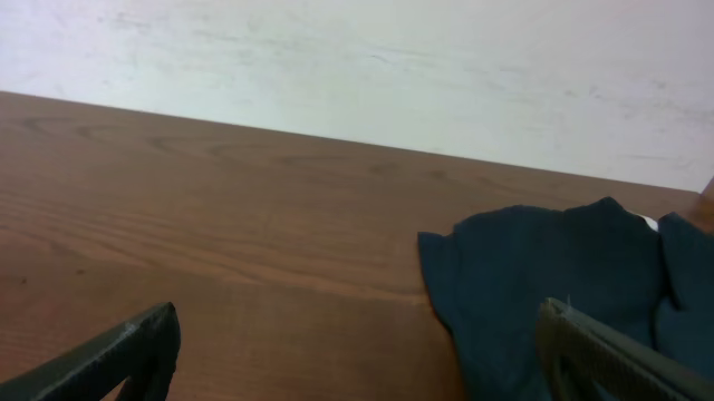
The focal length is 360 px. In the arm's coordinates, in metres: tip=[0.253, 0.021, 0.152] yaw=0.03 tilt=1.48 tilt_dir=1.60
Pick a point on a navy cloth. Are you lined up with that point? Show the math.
Navy cloth: pixel (584, 255)
Where the gripper would land if lowered vertically: below the picture
Offset right in the picture ≈ 0.250 m
Offset up in the picture ≈ 0.232 m
Picture right, in the arm's axes = (cos(yaw), sin(yaw)) = (cos(0.03), sin(0.03)) = (1.000, 0.030)
Picture up, in the arm's axes = (-sin(yaw), cos(yaw)) = (-0.030, 1.000)
Move = offset right · picture right + offset up · picture up = 0.250 · (1.000, 0.030) + 0.232 · (-0.030, 1.000) = (0.243, 0.240) m
Target = tip + move = (0.253, 0.021) + (0.243, 0.240) = (0.496, 0.261) m
Length of the move = √(0.243² + 0.240²) = 0.342 m
Lined up (within 0.02 m)? 0.342 ≥ 0.02, so no
